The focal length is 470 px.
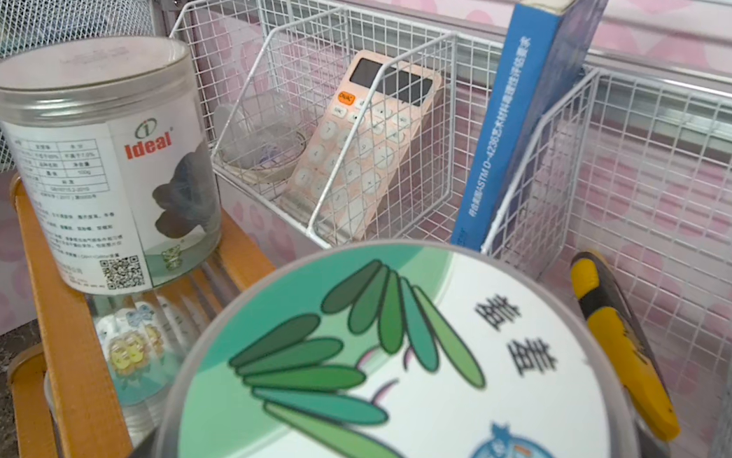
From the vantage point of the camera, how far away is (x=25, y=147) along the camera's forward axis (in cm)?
20.3

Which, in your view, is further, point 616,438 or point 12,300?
point 12,300

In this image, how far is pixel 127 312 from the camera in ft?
0.779

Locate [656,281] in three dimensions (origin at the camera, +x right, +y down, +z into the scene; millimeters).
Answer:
(205, 34, 328)

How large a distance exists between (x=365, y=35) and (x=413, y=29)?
0.053 metres

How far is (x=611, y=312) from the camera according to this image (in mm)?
232

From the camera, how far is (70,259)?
0.233 meters

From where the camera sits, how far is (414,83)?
1.097 ft

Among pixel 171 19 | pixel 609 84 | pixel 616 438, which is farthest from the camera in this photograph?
pixel 171 19

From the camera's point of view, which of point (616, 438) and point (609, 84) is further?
point (609, 84)

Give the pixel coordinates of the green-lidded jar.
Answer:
[392, 412]

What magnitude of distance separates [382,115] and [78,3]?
0.403 meters

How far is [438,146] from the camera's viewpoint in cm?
35.0

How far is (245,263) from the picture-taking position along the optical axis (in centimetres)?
26.5

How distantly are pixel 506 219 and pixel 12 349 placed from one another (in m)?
0.656

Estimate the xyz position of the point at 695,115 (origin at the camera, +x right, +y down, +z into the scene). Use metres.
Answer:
(0.174, -0.056, 0.237)

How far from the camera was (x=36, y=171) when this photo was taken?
0.208m

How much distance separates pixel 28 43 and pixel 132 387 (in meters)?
0.462
